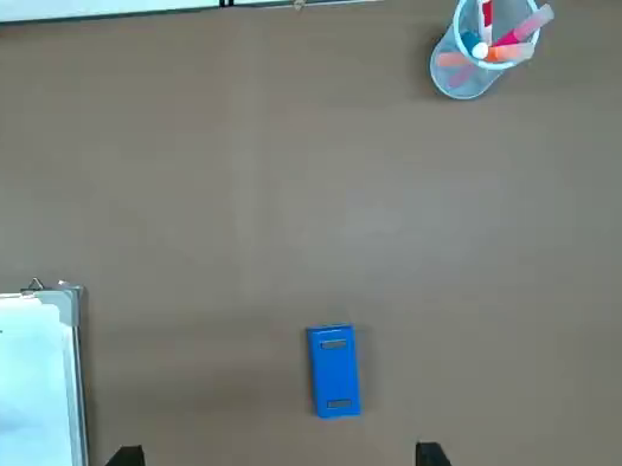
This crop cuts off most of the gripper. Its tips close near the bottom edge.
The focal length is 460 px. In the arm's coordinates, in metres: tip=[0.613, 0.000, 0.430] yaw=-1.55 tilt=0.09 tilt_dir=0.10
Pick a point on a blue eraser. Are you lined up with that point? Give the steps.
Blue eraser: pixel (333, 342)
Where the gripper would land: (306, 321)
Gap right in the picture ≈ 0.032 m
Gap up in the picture ≈ -0.023 m
Picture right, in the arm's axes = (cos(yaw), sin(yaw)) = (cos(-1.55), sin(-1.55)) = (0.021, -1.000)
Picture up, in the arm's axes = (-sin(yaw), cos(yaw)) = (1.000, 0.021)
Move = gap right * picture right + gap up * picture up = 0.032 * (0.021, -1.000) + (-0.023) * (1.000, 0.021) = (-0.022, -0.032) m
Goal = tip + move = (0.613, 0.000) + (-0.022, -0.032) = (0.591, -0.032) m
Length of the move = sqrt((-0.022)^2 + (-0.032)^2) = 0.039 m
Lined up (within 0.02 m)? 0.039 >= 0.02, so no
